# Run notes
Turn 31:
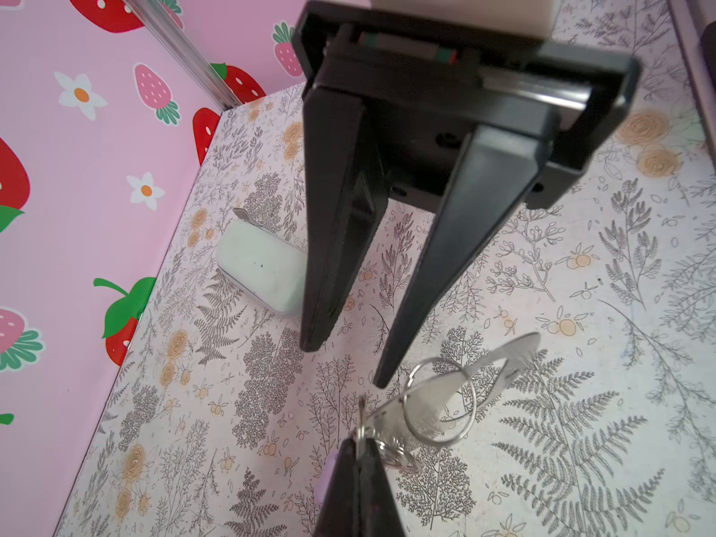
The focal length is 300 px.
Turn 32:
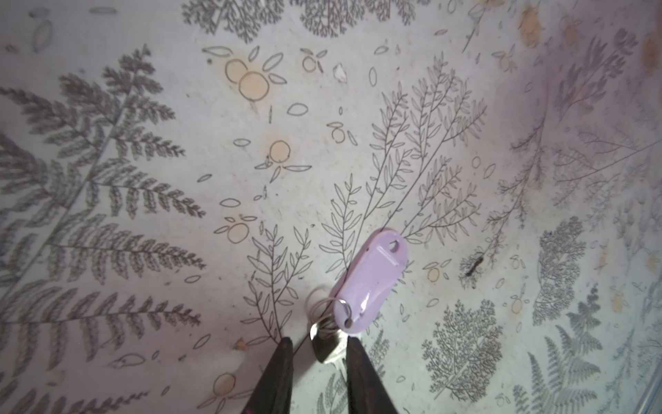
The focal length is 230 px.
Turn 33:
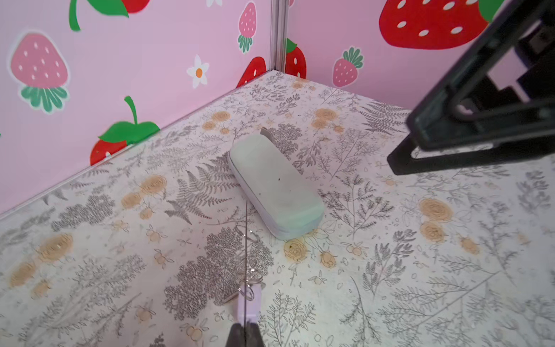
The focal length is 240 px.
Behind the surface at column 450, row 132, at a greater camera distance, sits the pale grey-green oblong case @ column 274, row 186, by 205 millimetres.
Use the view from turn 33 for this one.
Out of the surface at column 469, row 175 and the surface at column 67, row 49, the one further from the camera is the surface at column 469, row 175.
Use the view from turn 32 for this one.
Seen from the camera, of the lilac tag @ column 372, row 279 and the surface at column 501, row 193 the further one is the surface at column 501, row 193.
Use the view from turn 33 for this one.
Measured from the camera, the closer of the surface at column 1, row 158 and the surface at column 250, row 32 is the surface at column 1, row 158.
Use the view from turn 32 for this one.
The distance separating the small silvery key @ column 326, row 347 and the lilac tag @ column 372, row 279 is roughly 35 millimetres.
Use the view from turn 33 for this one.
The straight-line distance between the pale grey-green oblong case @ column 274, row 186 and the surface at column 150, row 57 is 348 millimetres.
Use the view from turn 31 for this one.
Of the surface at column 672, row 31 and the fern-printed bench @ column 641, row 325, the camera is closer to the fern-printed bench @ column 641, row 325.
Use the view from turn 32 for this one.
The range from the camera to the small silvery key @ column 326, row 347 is 104 millimetres.
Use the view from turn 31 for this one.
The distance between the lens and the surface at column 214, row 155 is 612 millimetres.
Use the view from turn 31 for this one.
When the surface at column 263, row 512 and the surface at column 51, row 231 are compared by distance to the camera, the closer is the surface at column 263, row 512.
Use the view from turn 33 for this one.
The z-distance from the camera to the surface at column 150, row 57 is 439 millimetres.
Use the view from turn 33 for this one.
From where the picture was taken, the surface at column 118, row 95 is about 411 millimetres away.
